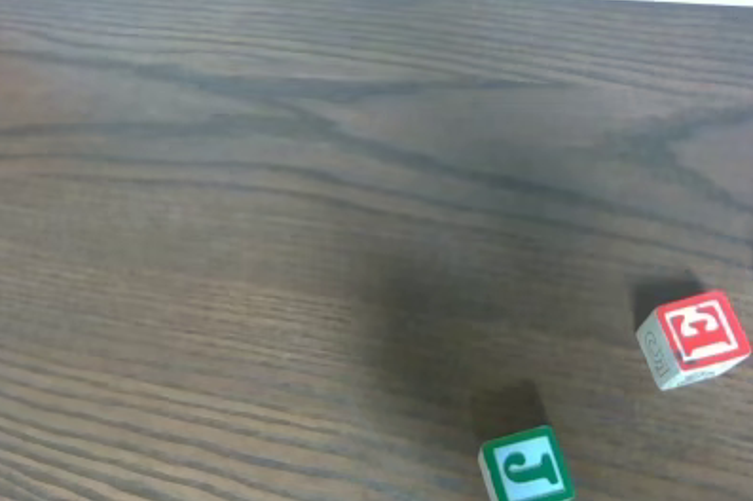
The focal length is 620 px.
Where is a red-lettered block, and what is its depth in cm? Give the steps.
Pixel: (695, 344)
Opposite edges: (676, 301), (708, 377)
Apparent size = √((708 − 676)² + (377 − 301)²) = 82 px
Real size ≈ 3.3 cm
Distance from the camera = focal length × real size ÷ apparent size = 620 × 3.3 ÷ 82 = 25.0 cm
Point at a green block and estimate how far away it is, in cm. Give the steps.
Pixel: (522, 458)
Opposite edges: (485, 484), (563, 460)
Apparent size = √((563 − 485)² + (484 − 460)²) = 82 px
Real size ≈ 3.2 cm
Distance from the camera = focal length × real size ÷ apparent size = 620 × 3.2 ÷ 82 = 24.2 cm
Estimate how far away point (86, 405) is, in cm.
31.6
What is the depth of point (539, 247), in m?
0.31
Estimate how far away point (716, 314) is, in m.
0.26
